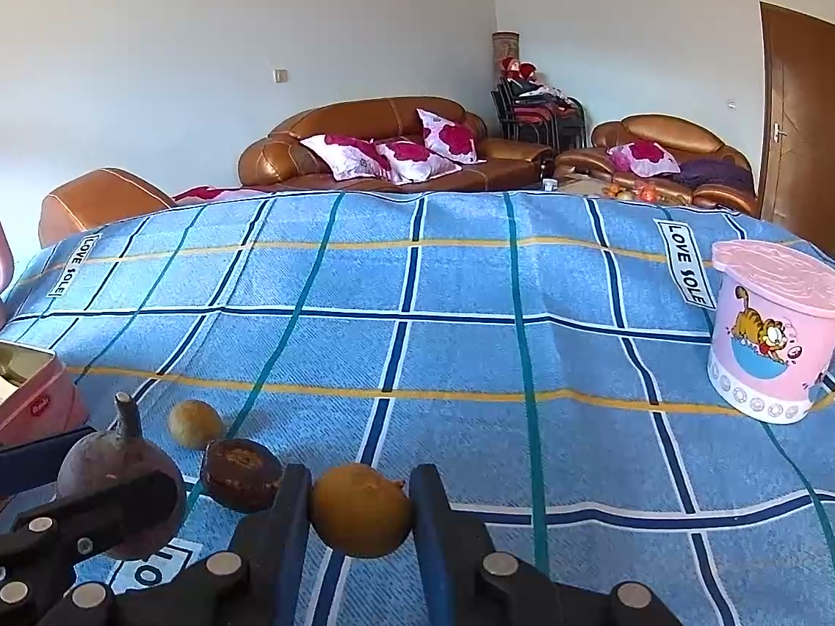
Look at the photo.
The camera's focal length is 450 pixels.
If the brownish-yellow round fruit @ (x=360, y=513) and the brown fruit @ (x=112, y=456) were packed in a box in reverse order from how the photo shows them, which side would the brownish-yellow round fruit @ (x=360, y=513) be on, left or right?
Left
Tapping the brownish-yellow round fruit @ (x=360, y=513) on its left side as the camera sees it: will that move the brownish-yellow round fruit @ (x=360, y=513) away from the brown fruit @ (x=112, y=456)?
Yes
